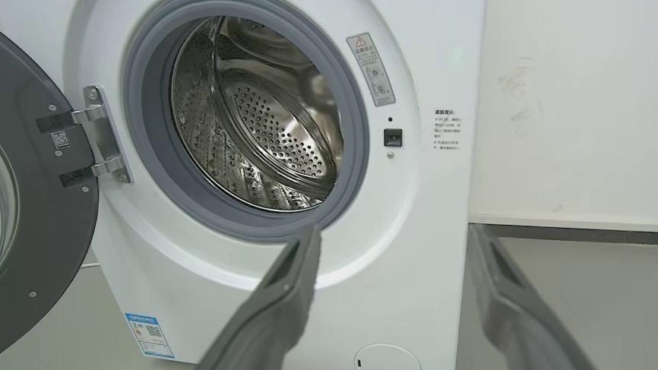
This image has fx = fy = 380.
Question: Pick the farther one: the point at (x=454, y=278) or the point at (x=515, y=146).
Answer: The point at (x=515, y=146)

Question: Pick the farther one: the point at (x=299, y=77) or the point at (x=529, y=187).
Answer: The point at (x=529, y=187)

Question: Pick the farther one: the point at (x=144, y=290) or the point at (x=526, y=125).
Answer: The point at (x=526, y=125)

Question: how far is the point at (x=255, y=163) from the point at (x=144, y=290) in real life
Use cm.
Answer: 35.6 cm

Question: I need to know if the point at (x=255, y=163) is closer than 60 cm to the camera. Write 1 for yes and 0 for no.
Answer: 0

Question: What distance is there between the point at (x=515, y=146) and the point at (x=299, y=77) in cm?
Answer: 59.0 cm

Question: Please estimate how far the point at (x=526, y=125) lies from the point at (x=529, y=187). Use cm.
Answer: 18.0 cm

